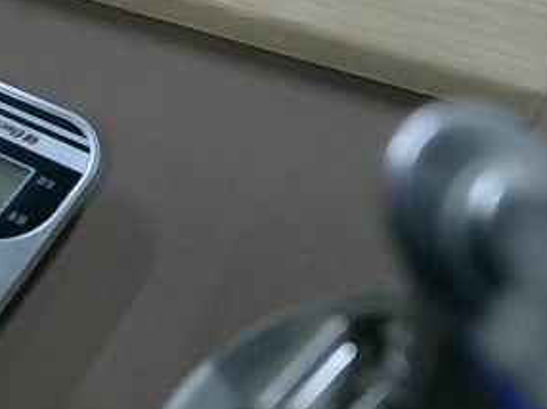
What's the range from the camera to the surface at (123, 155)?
About 300 millimeters
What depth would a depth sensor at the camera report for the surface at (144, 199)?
About 290 millimeters
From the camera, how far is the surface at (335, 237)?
About 280 millimeters
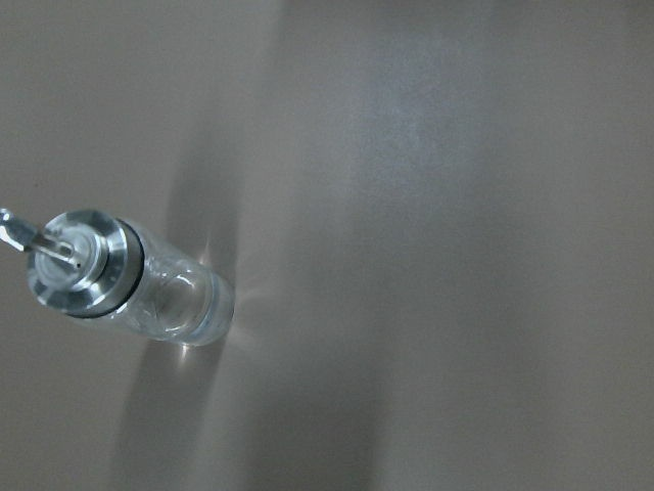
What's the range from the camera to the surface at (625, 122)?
About 387 millimeters
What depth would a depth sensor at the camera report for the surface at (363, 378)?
About 357 millimeters
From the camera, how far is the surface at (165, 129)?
About 426 millimeters
